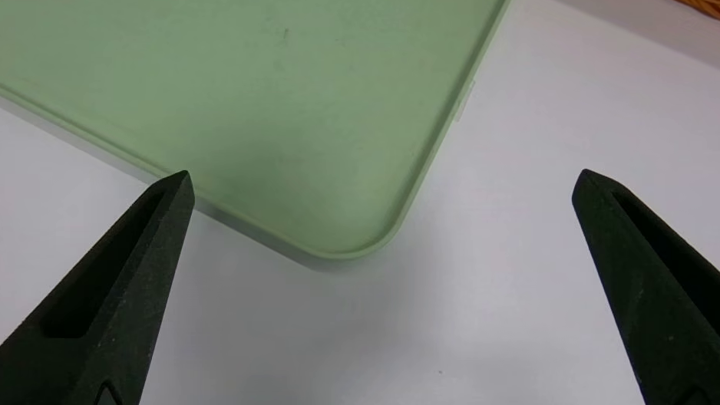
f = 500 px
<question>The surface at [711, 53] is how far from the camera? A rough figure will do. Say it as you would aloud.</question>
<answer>three hundred nineteen millimetres</answer>
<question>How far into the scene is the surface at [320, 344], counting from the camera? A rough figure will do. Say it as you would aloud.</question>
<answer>two hundred thirty millimetres</answer>
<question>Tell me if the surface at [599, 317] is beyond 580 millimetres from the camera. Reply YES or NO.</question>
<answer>NO</answer>
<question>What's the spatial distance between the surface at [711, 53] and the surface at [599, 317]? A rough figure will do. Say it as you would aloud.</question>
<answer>one hundred ninety-five millimetres</answer>
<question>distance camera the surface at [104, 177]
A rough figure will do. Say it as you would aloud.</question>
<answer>two hundred forty-nine millimetres</answer>
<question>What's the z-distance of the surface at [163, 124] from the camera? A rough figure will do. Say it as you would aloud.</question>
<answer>two hundred sixty-one millimetres</answer>
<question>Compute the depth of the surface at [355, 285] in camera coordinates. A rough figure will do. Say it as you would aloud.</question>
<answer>two hundred forty-two millimetres</answer>
